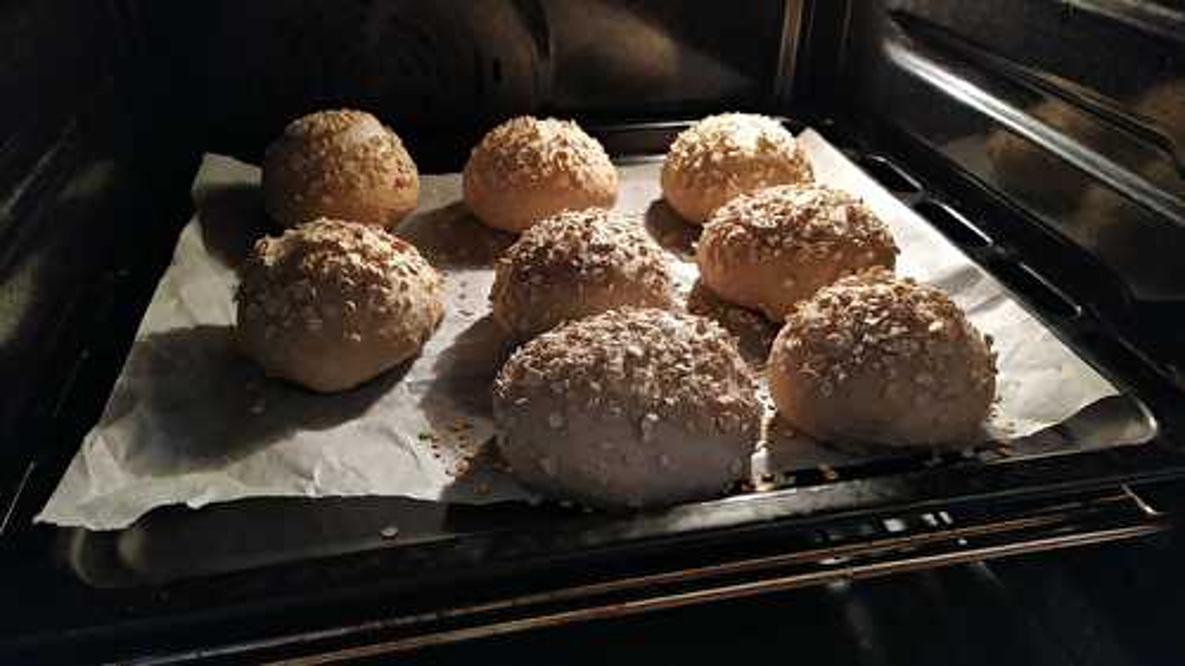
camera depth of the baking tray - 508 mm
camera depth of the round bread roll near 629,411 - 540 mm
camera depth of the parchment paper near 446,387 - 626 mm
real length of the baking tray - 400 mm
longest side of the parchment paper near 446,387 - 395 mm
